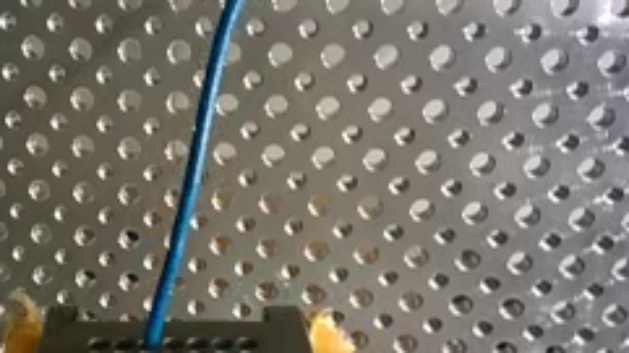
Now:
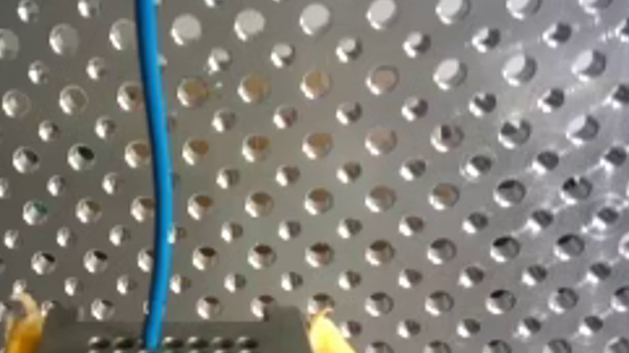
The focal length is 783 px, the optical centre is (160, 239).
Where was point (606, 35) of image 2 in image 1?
[580, 297]
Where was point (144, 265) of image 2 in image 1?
out of view
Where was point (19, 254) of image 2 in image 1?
out of view
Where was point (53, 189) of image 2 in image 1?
hidden
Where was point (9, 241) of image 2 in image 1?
out of view
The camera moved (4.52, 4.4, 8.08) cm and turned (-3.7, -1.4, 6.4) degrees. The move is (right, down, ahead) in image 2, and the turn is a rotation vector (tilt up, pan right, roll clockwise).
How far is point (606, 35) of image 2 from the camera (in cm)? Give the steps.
Match in image 1: (580, 297)
Lens distortion: small
Without the rotation = (580, 297) rotated by (3.7, 1.4, -6.4) degrees = (606, 198)
Disparity in y = 198 − 35 = 163 px
Pixels from centre = 198 − 239 = -41 px
Depth = (focal length × move down − pixels from centre × move ahead) ÷ disparity = (783 × 4.4 − (-41) × 8.08) ÷ 163 = (3445.2 − (-331.28)) ÷ 163 = 3776.48 ÷ 163 = 23.2 cm
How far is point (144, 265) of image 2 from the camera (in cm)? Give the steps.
Match in image 1: out of view, so can't triangulate
Depth by eye ≈ 28.7 cm
